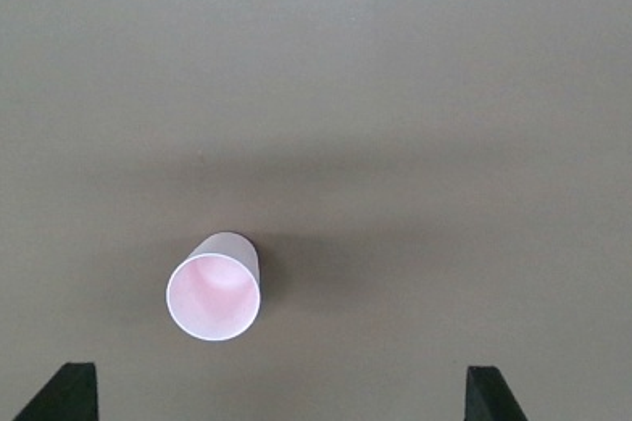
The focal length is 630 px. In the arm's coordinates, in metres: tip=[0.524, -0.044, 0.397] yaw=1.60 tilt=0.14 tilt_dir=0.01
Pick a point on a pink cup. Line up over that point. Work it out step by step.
Pink cup: at (213, 297)
Where the gripper would land: (313, 110)
Error right in the picture ≈ -0.093 m
Error up in the picture ≈ -0.162 m
Picture right, in the arm's axes = (cos(yaw), sin(yaw)) = (cos(1.60), sin(1.60)) = (-0.029, 1.000)
Picture up, in the arm's axes = (-sin(yaw), cos(yaw)) = (-1.000, -0.029)
Move = error right × picture right + error up × picture up = -0.093 × (-0.029, 1.000) + (-0.162) × (-1.000, -0.029) = (0.165, -0.088) m
Goal = tip + move = (0.524, -0.044) + (0.165, -0.088) = (0.689, -0.132) m
Distance to move = √(0.165² + (-0.088)²) = 0.187 m
Lined up already (within 0.02 m)? 0.187 ≥ 0.02, so no
